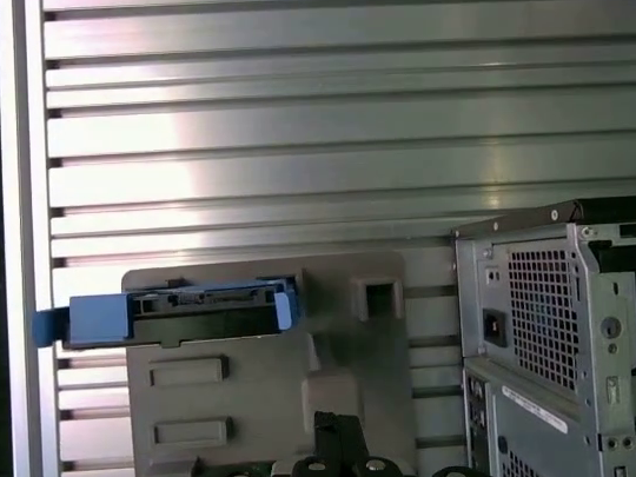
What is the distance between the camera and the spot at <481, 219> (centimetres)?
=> 38 centimetres
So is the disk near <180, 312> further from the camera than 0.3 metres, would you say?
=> nope
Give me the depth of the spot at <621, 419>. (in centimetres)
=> 20 centimetres
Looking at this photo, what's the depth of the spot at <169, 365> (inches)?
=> 14 inches
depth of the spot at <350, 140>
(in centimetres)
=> 38 centimetres
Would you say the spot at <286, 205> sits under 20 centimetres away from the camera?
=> nope
